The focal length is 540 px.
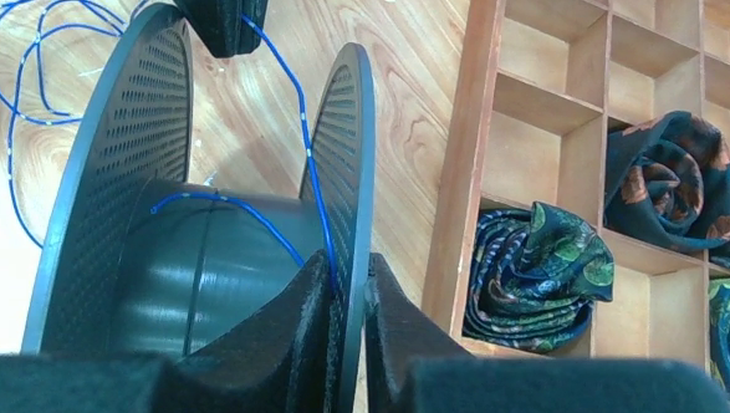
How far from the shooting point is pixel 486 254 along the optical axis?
299 mm

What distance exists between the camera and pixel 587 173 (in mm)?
352

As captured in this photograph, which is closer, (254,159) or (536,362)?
(536,362)

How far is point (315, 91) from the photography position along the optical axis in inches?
13.67

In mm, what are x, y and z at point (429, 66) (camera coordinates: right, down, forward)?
(46, -100, 380)

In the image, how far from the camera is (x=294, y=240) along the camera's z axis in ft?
0.612

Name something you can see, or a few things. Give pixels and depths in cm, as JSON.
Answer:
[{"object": "spool", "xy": [111, 149], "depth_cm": 14.3}, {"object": "wooden tray", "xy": [473, 125], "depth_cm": 33.3}]

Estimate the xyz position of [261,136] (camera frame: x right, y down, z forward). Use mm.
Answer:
(-63, -43, 331)

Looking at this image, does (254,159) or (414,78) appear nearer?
(254,159)

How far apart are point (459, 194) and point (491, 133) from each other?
3.05 inches

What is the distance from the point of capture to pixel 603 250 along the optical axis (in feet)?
0.955

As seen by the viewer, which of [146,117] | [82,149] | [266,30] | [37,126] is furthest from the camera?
[266,30]

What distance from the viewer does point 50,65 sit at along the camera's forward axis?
0.305 metres

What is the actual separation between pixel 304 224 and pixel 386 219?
15.3 centimetres

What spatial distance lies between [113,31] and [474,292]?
262mm

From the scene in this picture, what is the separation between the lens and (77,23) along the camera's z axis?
315 millimetres

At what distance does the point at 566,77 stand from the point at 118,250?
356mm

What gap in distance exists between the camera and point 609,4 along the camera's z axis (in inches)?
15.07
